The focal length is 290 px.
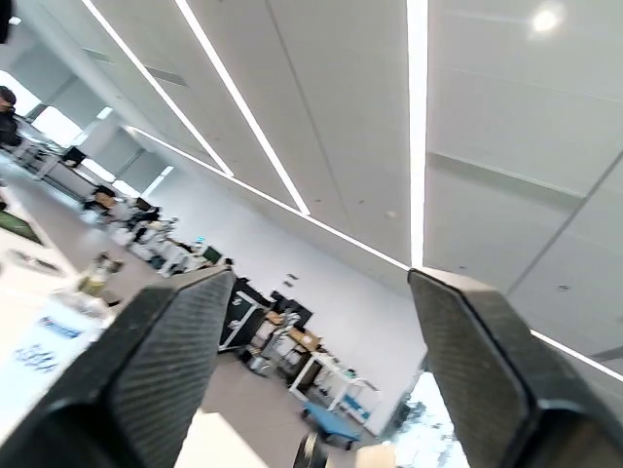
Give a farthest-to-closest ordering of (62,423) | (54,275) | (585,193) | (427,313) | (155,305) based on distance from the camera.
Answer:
(585,193) > (54,275) > (427,313) > (155,305) > (62,423)

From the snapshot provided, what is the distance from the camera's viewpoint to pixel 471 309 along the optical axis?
0.212 feet

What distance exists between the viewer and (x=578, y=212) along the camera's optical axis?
1886 mm

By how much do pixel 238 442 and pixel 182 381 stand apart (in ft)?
2.693

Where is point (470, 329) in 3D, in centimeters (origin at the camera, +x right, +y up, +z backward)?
(3.2, -1.6, -6.3)

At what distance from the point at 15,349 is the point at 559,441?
61.4cm

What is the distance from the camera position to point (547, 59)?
1.351 metres

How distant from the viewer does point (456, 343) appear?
0.070 metres

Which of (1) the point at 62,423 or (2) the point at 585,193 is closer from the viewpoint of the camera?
(1) the point at 62,423

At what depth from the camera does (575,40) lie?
4.047ft

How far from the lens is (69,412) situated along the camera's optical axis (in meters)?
0.044

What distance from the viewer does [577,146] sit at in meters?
1.577

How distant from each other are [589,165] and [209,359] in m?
2.229

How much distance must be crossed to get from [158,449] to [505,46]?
1938 mm

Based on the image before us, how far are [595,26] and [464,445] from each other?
1824 millimetres

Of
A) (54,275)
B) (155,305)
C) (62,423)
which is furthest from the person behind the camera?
(54,275)

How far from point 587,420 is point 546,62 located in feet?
6.262

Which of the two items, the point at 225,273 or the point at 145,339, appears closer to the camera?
the point at 145,339

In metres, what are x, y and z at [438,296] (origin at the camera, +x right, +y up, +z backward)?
(0.032, -0.011, -0.078)

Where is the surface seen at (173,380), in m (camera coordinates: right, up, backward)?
(-0.032, -0.028, -0.066)

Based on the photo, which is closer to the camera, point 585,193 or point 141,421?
point 141,421

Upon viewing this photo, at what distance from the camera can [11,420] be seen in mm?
398

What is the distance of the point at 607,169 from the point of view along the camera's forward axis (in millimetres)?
1575
